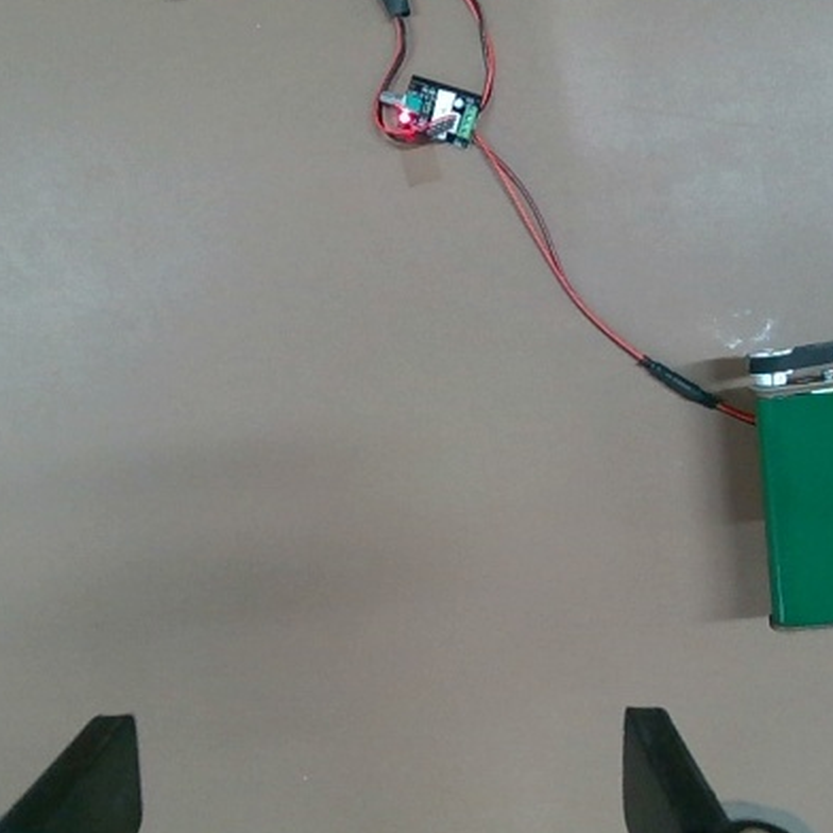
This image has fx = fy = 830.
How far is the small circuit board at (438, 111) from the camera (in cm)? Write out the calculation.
Real size: about 6.2 cm
Edges: (386, 96), (475, 123)
Size in the image = sqrt((475 - 386)^2 + (123 - 96)^2) = 93 px
Distance = focal length * real size / size in the image = 830 * 6.2 / 93 = 55.3 cm
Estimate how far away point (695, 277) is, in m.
0.56
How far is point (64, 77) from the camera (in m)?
0.56
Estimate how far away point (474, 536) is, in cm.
59.6
